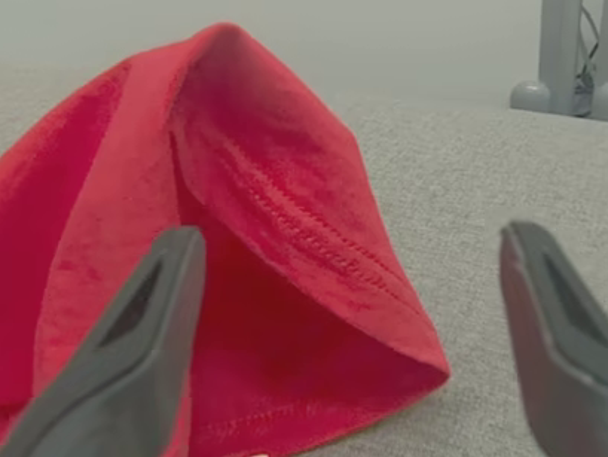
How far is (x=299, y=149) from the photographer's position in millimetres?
179

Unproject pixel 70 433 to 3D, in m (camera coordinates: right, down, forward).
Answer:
(-0.023, 0.020, 0.074)

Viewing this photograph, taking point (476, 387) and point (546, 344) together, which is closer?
point (546, 344)

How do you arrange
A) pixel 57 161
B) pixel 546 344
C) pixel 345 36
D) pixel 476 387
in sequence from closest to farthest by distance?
pixel 546 344 < pixel 57 161 < pixel 476 387 < pixel 345 36

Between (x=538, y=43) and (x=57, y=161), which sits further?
(x=538, y=43)

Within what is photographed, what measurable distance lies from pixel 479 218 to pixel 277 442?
0.14 m

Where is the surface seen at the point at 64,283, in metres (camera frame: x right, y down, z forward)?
(-0.057, 0.013, 0.178)

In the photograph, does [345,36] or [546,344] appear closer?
[546,344]

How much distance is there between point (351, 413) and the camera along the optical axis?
22.3cm

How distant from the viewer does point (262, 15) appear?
77.8 cm

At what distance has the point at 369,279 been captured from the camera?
7.41 inches

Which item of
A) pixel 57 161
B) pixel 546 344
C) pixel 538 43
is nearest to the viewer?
pixel 546 344

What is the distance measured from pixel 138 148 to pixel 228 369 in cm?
8.7

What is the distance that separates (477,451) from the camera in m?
0.21

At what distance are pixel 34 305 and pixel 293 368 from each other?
7.5cm

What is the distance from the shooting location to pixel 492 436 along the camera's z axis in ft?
0.71

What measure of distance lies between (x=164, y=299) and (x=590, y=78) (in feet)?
2.24

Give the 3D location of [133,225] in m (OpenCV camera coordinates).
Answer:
(-0.038, -0.001, 0.165)

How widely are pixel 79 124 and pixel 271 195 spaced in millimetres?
51

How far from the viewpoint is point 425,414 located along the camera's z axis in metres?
0.23

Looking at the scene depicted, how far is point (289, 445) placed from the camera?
0.22 m

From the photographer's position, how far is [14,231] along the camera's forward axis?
0.19m

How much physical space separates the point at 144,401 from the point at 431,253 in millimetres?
217
